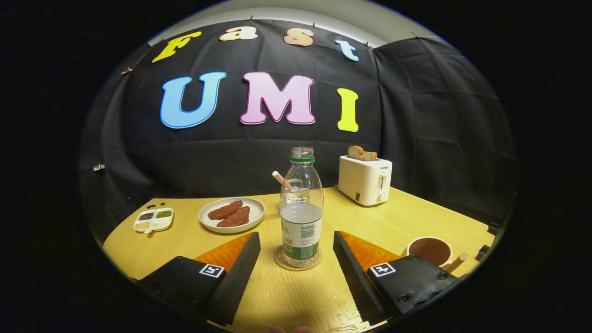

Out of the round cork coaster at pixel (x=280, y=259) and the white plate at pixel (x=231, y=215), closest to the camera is the round cork coaster.
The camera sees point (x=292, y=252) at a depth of 8 inches.
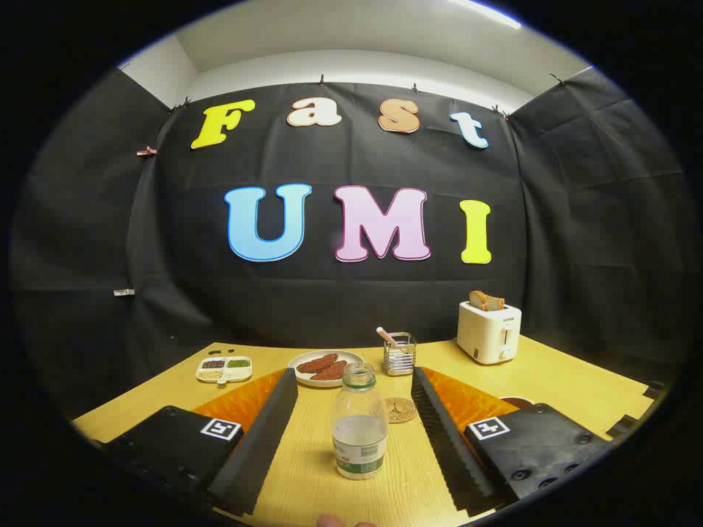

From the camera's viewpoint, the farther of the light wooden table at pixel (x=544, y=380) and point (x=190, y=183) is point (x=190, y=183).
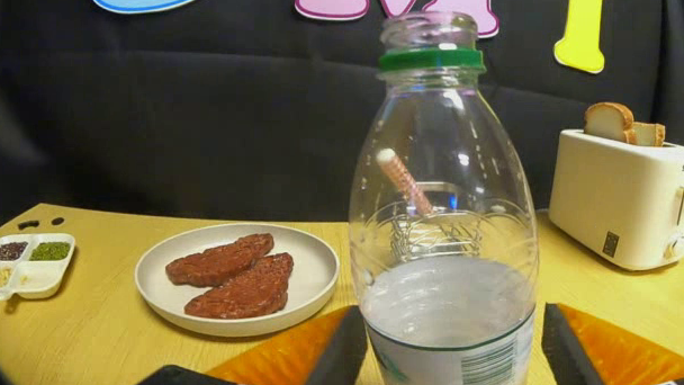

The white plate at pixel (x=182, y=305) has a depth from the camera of 11 inches.
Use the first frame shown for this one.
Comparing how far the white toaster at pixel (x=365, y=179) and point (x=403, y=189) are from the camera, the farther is point (x=403, y=189).
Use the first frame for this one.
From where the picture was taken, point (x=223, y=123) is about 21 inches away.
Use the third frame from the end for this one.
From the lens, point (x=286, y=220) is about 7 inches away.
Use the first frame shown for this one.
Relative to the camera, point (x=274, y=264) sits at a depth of 9 inches.
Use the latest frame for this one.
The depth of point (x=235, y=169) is 21 inches.
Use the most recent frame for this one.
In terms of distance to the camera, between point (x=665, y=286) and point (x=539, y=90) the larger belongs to point (x=539, y=90).
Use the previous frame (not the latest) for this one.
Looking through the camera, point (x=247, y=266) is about 30 inches away.
